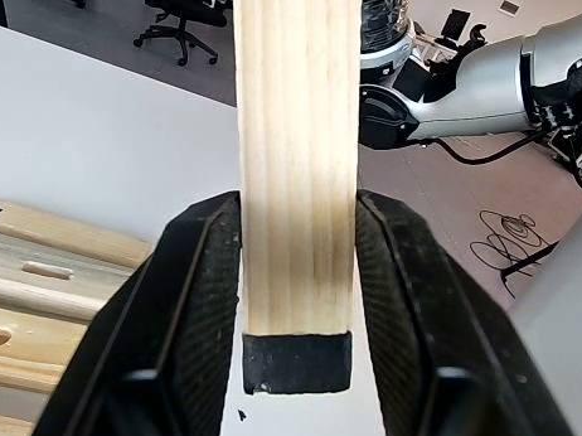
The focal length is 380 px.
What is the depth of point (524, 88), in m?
0.279
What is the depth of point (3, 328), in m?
0.220
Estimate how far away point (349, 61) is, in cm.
9.5
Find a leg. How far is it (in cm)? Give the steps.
Position in the image: (297, 100)
Endpoints: (238, 121), (358, 121)
Apparent size = 358 − 238 = 120 px
Real size ≈ 3.0 cm
Depth = focal length × real size / apparent size = 380 × 3.0 / 120 = 9.5 cm
